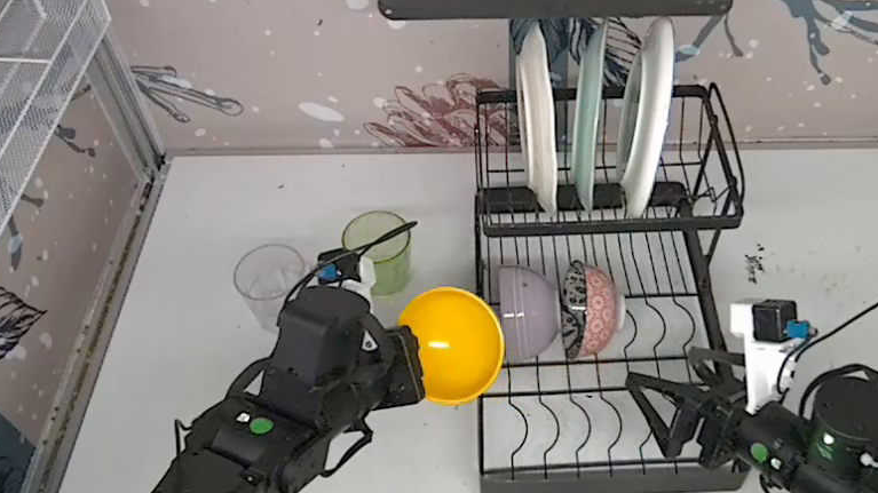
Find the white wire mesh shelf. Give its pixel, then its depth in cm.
(4, 87), 86.9 cm
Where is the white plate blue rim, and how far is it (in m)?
(647, 126), 0.770 m
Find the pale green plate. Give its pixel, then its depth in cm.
(590, 92), 77.7 cm
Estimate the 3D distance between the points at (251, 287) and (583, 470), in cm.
45.5
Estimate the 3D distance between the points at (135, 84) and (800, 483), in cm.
100.5
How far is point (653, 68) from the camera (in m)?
0.78
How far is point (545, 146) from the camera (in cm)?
77.0
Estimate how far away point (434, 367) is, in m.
0.84
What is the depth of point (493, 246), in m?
1.09
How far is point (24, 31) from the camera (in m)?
0.92
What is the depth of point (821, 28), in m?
1.13
